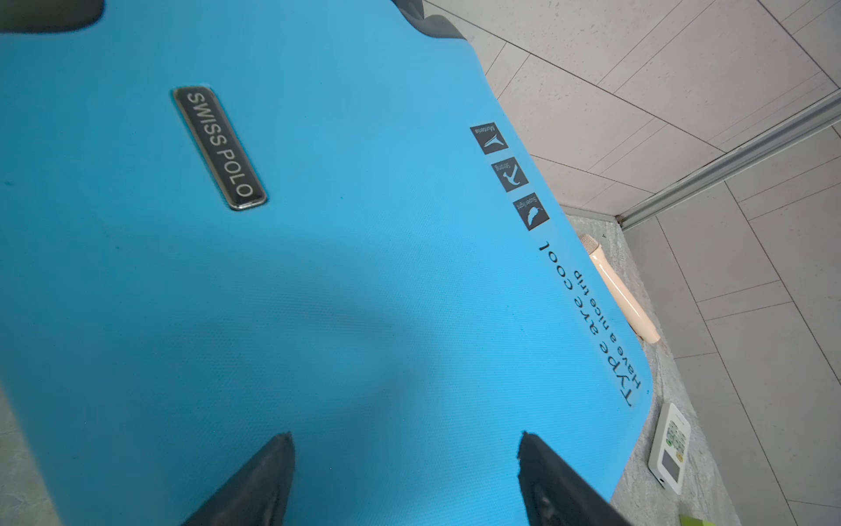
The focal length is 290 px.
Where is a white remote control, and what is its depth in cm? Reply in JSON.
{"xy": [670, 450], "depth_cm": 47.7}
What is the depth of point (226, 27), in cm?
14.3
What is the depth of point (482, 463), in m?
0.132
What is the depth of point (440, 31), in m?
0.231
